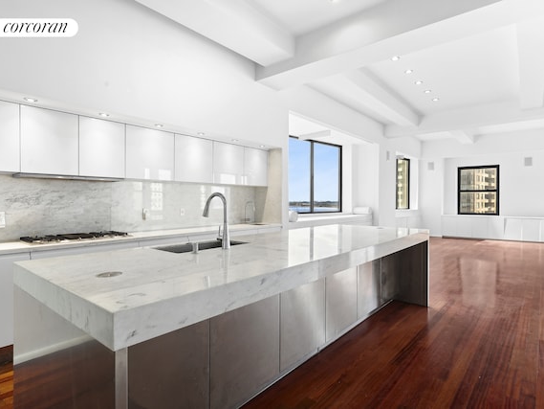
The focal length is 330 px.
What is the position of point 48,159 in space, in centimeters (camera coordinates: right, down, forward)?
(-188, -38, 282)

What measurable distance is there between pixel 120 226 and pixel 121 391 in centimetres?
278

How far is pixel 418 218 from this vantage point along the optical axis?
1079 centimetres

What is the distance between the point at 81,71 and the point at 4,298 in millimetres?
1894

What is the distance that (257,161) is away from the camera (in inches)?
193

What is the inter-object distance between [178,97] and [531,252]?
8191 millimetres

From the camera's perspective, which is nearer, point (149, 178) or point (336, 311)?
point (336, 311)

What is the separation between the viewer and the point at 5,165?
2584 millimetres

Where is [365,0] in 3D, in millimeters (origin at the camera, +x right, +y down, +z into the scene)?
(907, -1968, 3164)

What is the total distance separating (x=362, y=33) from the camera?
10.9 ft

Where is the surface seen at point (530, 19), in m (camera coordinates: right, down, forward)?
(2.48, -1.77, 3.10)

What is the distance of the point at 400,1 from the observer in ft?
10.1

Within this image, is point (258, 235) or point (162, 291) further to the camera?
point (258, 235)

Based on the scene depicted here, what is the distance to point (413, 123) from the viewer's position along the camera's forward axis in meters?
7.07

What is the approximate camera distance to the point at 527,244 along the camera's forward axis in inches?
343

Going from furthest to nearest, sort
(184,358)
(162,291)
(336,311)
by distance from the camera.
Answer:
(336,311) > (184,358) > (162,291)

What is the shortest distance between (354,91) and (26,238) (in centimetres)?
455

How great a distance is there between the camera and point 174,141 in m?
3.83

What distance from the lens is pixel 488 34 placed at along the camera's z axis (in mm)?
3777

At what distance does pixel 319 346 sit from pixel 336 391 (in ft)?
1.62

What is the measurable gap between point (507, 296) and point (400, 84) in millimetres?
3539

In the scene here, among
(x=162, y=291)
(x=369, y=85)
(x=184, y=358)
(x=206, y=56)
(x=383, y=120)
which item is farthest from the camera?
(x=383, y=120)

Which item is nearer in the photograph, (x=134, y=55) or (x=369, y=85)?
(x=134, y=55)
